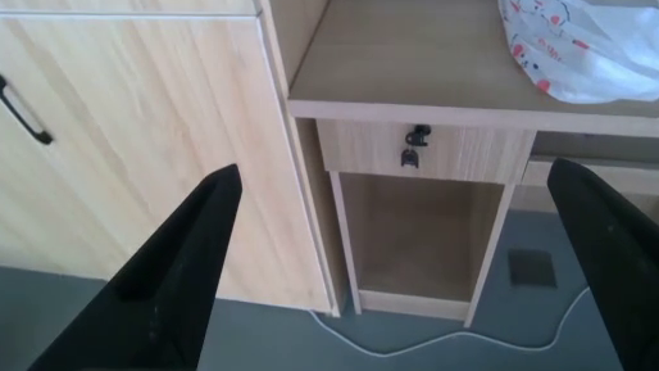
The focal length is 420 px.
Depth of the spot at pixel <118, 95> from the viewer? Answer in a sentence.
The range from the camera to the spot at pixel <118, 95> is 56.0 centimeters.
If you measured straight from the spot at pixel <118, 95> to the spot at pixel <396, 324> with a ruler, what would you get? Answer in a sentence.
The 3D distance between the spot at pixel <118, 95> and the spot at pixel <396, 324> comes to 72.3 centimeters.
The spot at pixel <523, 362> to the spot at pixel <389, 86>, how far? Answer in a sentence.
In the real scene, the spot at pixel <523, 362> and the spot at pixel <389, 86> are separated by 70.1 centimeters, point to point.
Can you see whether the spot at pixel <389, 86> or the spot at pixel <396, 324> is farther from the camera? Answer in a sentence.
Of the spot at pixel <389, 86> and the spot at pixel <396, 324>, the more remote from the camera is the spot at pixel <396, 324>.
